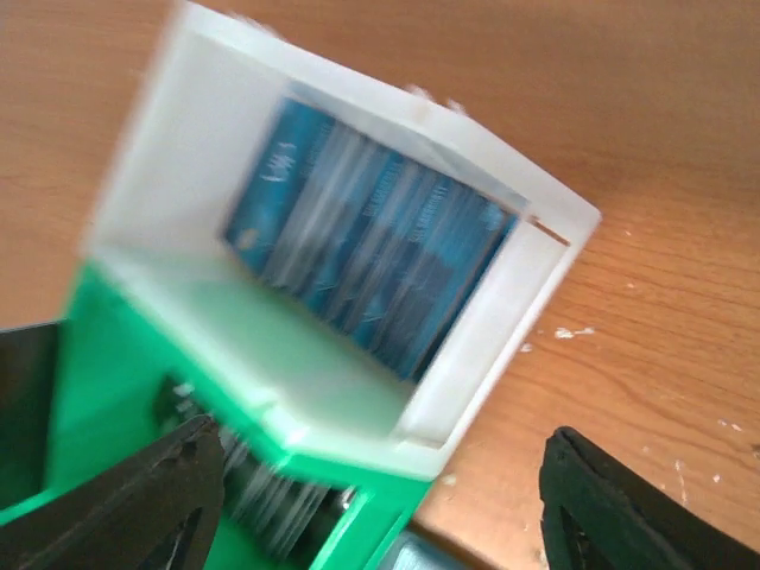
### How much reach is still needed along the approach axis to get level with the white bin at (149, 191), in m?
0.138 m from the fingertips.

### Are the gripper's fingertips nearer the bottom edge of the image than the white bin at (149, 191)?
Yes.

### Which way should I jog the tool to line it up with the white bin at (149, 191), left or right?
The white bin at (149, 191)? left.

